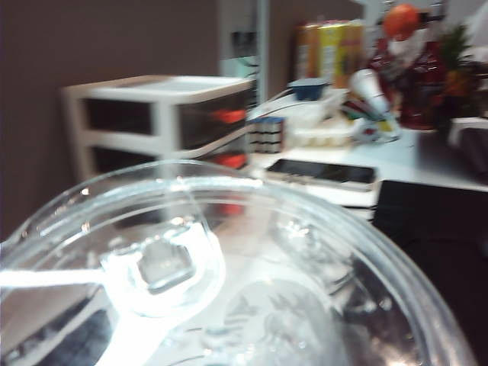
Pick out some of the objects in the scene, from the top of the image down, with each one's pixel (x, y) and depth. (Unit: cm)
1. orange fruit: [399, 24]; 76.5 cm
2. pineapple: [454, 43]; 78.0 cm
3. red glass bottle: [380, 62]; 86.6 cm
4. red glass bottle: [428, 74]; 75.5 cm
5. blue container: [303, 89]; 71.0 cm
6. white plastic drawer unit: [113, 124]; 35.0 cm
7. rubik's cube: [266, 136]; 64.8 cm
8. smartphone: [354, 178]; 50.3 cm
9. black mat: [444, 230]; 37.1 cm

